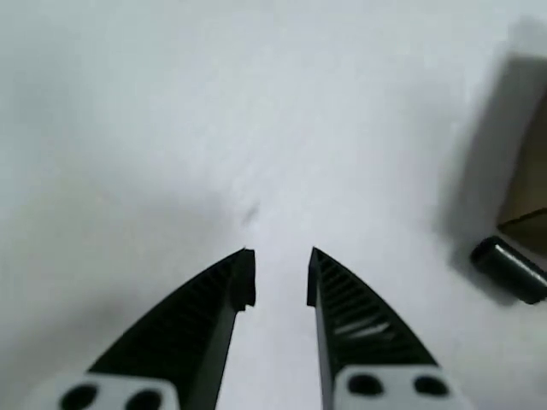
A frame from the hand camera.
### Which is more close to camera, point (485,320) or point (221,35)?
point (485,320)

### Estimate the distance between the camera and point (495,135).
229 mm

### Let me check the distance from point (485,320) to point (228,274).
134 mm

### Camera-to-point (309,210) range?
189 mm

### Tell me: point (228,274) or point (284,196), which is nearer the camera?
point (228,274)

### camera to point (365,374) distance pls
76 mm

